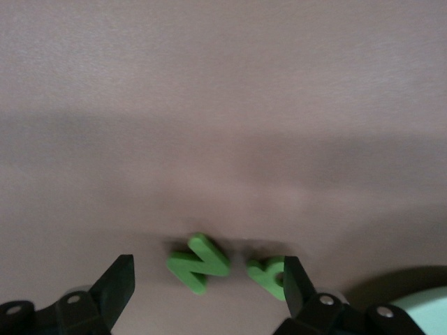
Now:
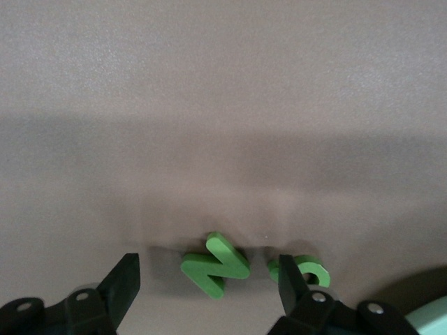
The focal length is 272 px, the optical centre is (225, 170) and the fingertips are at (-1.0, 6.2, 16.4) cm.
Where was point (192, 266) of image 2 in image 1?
[176, 263]
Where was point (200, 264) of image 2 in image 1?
[183, 261]
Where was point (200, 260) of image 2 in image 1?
[183, 258]
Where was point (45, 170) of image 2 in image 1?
[46, 163]
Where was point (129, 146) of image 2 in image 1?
[127, 142]
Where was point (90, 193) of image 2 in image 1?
[87, 187]
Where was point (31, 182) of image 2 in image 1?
[33, 174]
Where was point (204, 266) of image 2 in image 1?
[187, 264]
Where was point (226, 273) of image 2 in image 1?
[207, 270]
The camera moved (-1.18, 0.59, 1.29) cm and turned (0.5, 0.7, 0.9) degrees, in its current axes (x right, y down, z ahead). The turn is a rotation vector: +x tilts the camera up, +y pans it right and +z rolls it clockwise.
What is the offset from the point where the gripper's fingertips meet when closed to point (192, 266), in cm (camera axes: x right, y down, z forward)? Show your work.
Same point in image 1: (176, 263)
Lens distortion: small
Without the rotation = (176, 263) rotated by (-0.5, -0.7, -0.9) degrees = (174, 267)
Parallax in x = 174 - 192 = -18 px
Pixels from centre = 174 - 225 = -51 px
Depth = (focal length · move right - pixels from centre · move ahead) / parallax = (272 · (-1.18) - (-51) · 1.29) / (-18) = (-320.96 - (-65.79)) / (-18) = -255.17 / (-18) = 14.2 cm
Right of the camera = (x - centre x) · depth / focal length = (192 - 225) · 14.2 / 272 = -1.7 cm
Down from the camera = (y - centre y) · depth / focal length = (266 - 170) · 14.2 / 272 = 5.0 cm
From the fingertips = (right, down, depth) - fingertips = (-1.7, 5.0, 14.2) - (-1.0, 6.2, 16.4) = (-0.7, -1.2, -2.2) cm
Is that point where the fingertips would close? maybe
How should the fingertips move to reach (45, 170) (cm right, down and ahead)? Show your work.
Same point in image 1: (46, 163)
Lens distortion: small
Without the rotation = (46, 163) rotated by (-0.5, -0.7, -0.9) degrees = (41, 168)
Parallax in x = 41 - 45 = -4 px, too small to triangulate
Estimated depth ≈ 15.0 cm
Right of the camera ≈ -10.1 cm
Down from the camera ≈ 0.0 cm
From the fingertips = (right, down, depth) - fingertips = (-10.1, 0.0, 15.0) - (-1.0, 6.2, 16.4) = (-9.1, -6.2, -1.4) cm
Is that point where the fingertips would close? no
